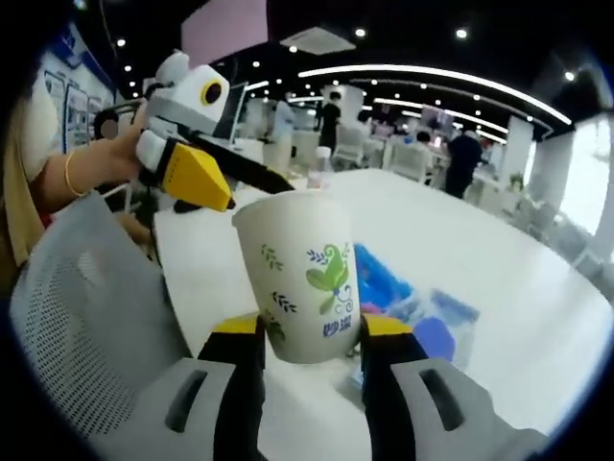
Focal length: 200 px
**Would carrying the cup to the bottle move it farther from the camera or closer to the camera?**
farther

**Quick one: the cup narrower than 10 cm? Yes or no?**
yes

